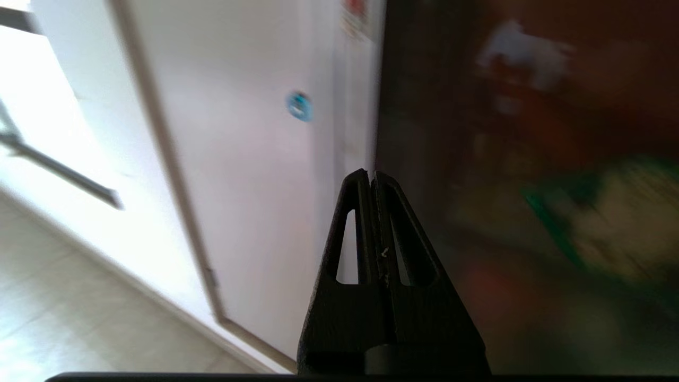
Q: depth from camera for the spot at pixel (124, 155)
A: I'd say 1103 millimetres.
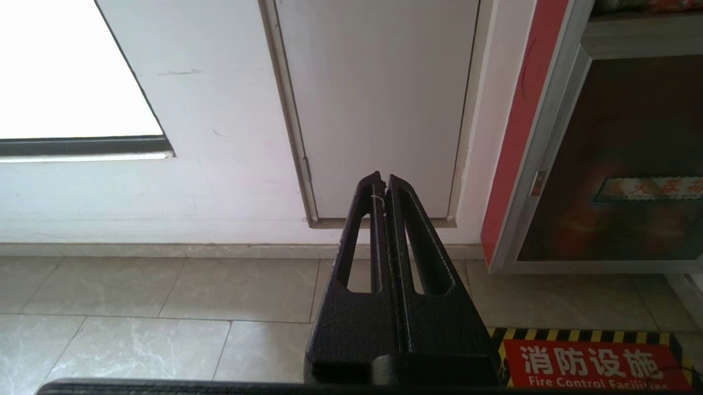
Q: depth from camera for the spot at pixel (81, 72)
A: I'd say 1112 millimetres.
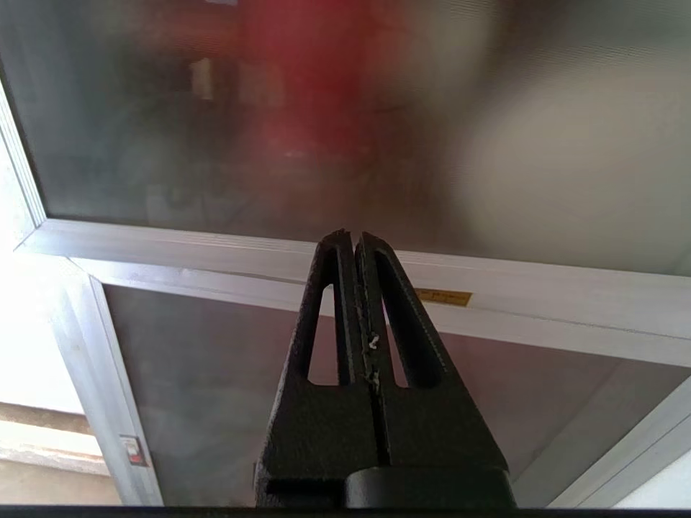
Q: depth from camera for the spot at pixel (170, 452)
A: I'd say 617 millimetres.
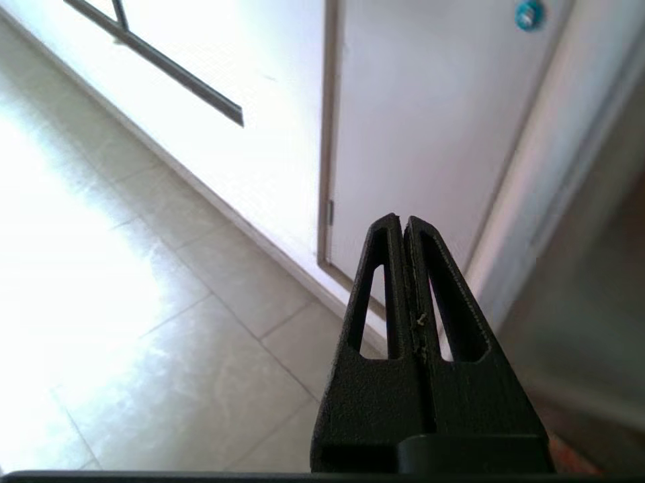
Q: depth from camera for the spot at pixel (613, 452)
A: I'd say 755 millimetres.
